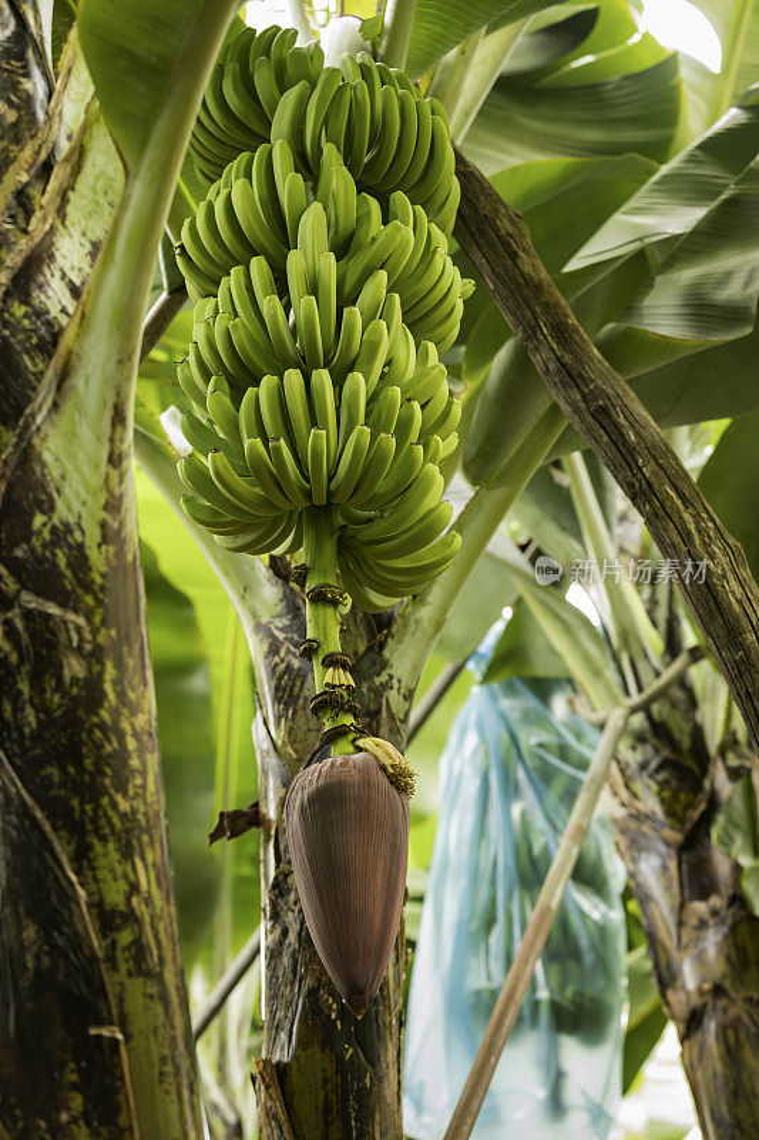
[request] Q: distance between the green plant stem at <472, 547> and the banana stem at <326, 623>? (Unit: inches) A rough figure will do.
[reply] Around 30 inches.
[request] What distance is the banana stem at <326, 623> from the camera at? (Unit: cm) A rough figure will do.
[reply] Around 159 centimeters.
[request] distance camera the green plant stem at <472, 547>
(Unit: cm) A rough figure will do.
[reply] Around 231 centimeters.
